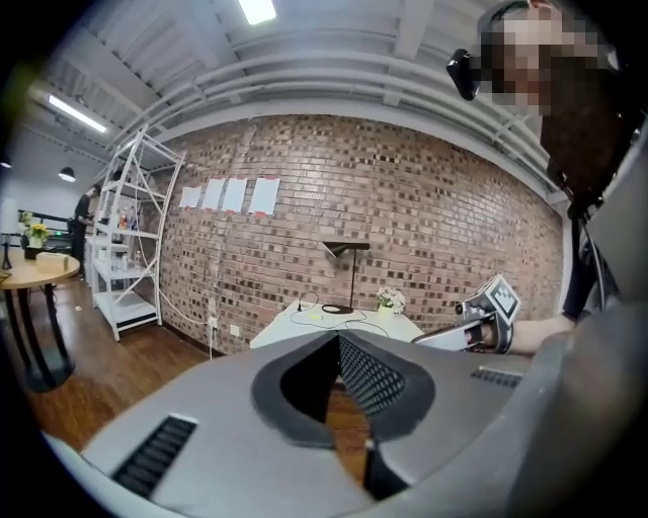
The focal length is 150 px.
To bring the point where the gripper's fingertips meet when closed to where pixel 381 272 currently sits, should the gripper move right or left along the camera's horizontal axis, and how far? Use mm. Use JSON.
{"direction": "right", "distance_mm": 310}

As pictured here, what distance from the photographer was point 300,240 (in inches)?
42.03

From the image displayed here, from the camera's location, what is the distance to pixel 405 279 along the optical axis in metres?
1.05

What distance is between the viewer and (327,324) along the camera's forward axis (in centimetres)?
73.6

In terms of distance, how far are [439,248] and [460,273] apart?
289 millimetres

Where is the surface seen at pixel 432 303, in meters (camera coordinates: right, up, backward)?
(0.742, -0.376, -1.034)

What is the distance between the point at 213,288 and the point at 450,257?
194.3cm

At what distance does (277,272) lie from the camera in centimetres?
106.3

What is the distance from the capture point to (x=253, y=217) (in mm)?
1078

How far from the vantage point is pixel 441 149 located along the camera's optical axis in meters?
1.07

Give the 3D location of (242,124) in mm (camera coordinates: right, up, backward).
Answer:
(-936, 1296, -1110)

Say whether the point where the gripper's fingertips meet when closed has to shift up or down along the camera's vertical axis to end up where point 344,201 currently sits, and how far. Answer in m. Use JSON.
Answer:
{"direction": "up", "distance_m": 0.433}

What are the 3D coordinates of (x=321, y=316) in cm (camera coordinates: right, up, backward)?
(-8.3, -35.5, -83.4)

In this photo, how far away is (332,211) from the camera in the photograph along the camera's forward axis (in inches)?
42.09

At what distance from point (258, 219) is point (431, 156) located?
153.8 centimetres

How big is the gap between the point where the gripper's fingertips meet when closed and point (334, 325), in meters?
0.70

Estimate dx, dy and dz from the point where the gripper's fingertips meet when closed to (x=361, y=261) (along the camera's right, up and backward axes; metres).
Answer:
(0.173, 0.003, -0.946)

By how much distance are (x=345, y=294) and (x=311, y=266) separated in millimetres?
314

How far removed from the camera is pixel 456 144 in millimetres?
1063

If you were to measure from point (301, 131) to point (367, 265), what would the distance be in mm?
1259

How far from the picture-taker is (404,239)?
1054 millimetres

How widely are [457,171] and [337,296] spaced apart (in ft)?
4.93
